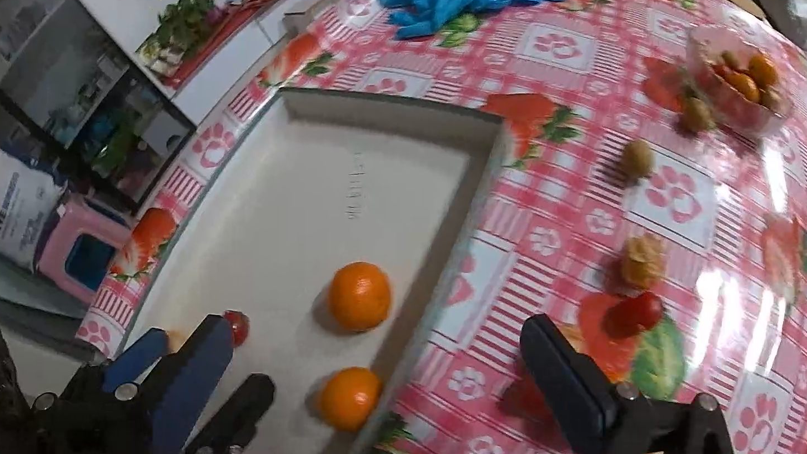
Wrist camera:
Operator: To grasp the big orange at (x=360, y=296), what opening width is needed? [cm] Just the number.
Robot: 3.4
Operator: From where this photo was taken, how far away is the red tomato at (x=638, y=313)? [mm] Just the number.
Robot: 132
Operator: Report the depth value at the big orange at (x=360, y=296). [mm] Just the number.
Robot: 173
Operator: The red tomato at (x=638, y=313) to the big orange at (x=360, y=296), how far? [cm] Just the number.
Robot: 14.9
